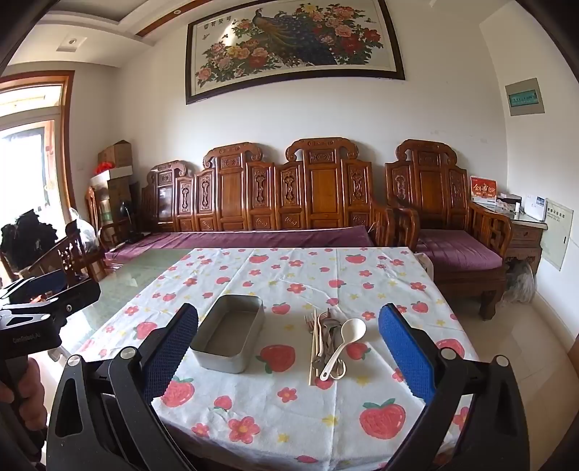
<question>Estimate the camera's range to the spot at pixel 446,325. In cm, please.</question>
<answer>42.0 cm</answer>
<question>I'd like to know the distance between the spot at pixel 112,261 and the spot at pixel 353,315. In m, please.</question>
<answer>1.831 m</answer>
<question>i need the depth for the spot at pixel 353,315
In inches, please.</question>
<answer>20.7 in</answer>
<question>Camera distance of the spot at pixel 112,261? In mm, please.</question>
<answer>1408 mm</answer>
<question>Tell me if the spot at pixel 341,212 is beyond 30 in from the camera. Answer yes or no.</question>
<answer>Yes</answer>
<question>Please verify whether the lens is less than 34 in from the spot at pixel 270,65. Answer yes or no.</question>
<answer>No</answer>
